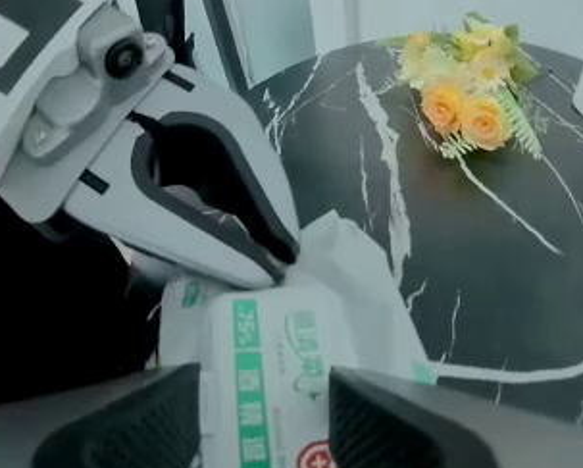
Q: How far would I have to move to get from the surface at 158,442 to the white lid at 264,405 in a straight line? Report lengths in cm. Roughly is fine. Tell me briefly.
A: My estimate is 5 cm.
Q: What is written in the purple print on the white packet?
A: The print is mainly green, not purple; it includes "75%".
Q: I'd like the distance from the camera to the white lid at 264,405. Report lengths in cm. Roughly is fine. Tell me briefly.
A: 10 cm, roughly.
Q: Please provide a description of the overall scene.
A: A white and black robotic gripper is positioned at the top of a white packet with green printing, while two dark gripper fingers appear at the bottom edge of the view. Behind them is a dark tabletop with white marble-like veins, on which a yellow and orange floral arrangement rests.
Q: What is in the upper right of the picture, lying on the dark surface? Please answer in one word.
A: Flowers
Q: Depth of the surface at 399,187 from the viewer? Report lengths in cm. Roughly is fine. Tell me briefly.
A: The surface at 399,187 sits about 23 cm away.
